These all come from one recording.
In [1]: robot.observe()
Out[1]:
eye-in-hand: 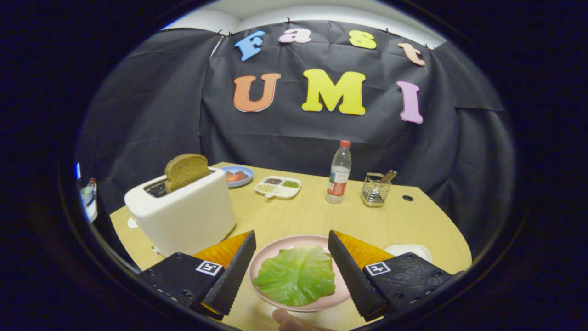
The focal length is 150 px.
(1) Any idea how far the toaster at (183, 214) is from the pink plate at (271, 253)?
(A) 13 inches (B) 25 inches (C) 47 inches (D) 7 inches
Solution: (D)
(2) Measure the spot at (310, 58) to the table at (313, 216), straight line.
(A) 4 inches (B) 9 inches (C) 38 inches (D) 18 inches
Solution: (C)
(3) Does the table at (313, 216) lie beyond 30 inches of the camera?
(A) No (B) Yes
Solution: (A)
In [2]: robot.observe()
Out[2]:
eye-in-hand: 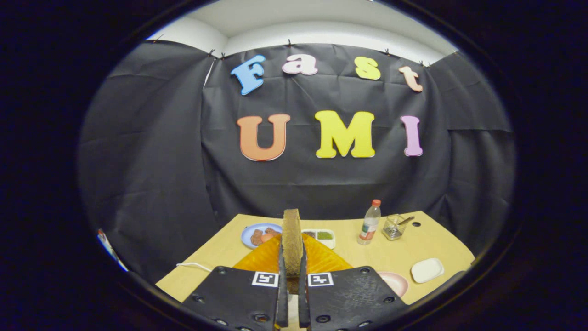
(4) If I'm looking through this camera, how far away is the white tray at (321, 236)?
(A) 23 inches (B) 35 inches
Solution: (A)
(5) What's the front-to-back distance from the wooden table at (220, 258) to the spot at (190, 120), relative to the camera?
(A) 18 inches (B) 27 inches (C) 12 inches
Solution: (C)
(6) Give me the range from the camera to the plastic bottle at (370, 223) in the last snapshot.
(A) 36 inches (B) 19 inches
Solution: (B)
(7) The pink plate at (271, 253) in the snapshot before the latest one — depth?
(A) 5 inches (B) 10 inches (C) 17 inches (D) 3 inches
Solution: (B)
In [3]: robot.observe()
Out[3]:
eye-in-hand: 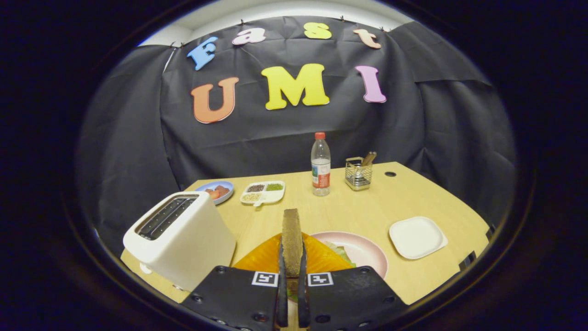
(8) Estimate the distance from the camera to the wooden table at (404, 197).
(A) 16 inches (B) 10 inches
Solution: (A)
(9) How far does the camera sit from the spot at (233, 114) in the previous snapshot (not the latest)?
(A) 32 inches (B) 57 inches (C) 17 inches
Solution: (A)
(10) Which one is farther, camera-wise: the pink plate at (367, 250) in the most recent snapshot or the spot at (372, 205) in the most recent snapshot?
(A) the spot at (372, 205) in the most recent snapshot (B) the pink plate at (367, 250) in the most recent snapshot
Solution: (A)
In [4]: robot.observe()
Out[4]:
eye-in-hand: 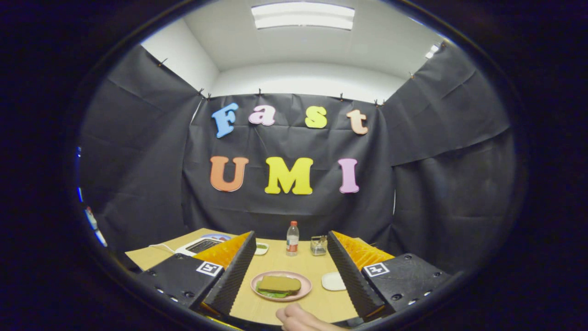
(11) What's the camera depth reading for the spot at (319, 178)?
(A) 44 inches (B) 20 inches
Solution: (A)
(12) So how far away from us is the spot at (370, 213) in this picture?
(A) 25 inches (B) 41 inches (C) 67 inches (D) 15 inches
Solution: (B)
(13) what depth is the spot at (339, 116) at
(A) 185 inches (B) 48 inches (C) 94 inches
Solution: (B)
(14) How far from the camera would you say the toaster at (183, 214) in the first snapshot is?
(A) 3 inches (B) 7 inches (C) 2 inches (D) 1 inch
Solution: (B)
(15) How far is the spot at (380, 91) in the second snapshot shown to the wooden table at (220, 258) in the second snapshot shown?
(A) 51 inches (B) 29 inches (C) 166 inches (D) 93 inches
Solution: (A)
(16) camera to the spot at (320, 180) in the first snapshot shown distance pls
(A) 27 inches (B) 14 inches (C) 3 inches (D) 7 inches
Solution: (A)
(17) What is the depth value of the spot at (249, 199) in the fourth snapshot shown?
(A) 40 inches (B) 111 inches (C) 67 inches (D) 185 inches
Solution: (A)
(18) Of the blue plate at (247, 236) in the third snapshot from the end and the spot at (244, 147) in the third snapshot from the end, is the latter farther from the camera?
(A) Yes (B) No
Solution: (A)
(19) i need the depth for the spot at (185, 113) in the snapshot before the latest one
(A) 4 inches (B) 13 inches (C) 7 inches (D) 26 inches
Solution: (D)
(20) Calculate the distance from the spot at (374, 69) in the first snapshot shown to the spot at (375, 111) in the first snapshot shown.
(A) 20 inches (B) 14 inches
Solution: (B)
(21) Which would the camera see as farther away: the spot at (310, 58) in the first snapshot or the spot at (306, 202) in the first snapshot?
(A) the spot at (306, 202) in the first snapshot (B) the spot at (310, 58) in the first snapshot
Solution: (B)
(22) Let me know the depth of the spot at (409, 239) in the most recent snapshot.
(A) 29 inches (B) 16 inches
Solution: (A)
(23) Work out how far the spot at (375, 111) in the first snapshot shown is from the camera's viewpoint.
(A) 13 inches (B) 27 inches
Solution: (B)
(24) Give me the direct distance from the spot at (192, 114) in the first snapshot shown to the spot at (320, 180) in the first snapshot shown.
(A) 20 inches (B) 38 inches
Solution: (B)
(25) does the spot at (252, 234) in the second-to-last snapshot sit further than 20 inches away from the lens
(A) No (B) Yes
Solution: (A)
